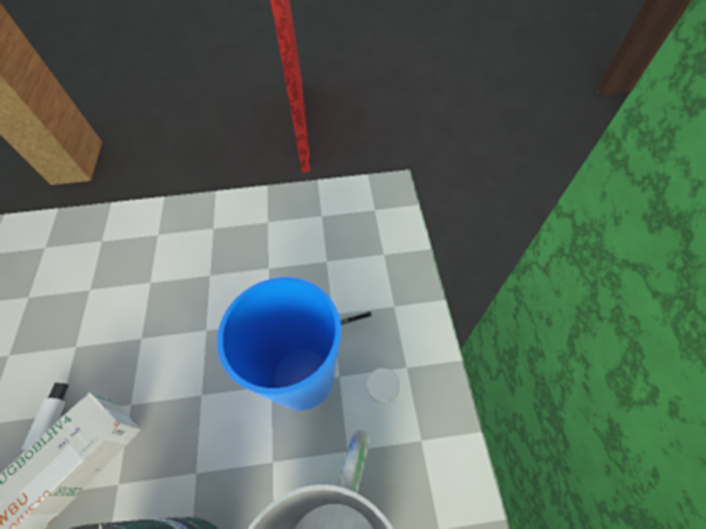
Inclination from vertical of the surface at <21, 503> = 90°
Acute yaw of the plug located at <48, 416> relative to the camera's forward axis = 6°
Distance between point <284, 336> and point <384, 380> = 83 mm
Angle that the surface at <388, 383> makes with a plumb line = 90°
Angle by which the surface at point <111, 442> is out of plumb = 1°
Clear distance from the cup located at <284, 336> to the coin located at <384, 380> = 25 mm
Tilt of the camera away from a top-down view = 31°
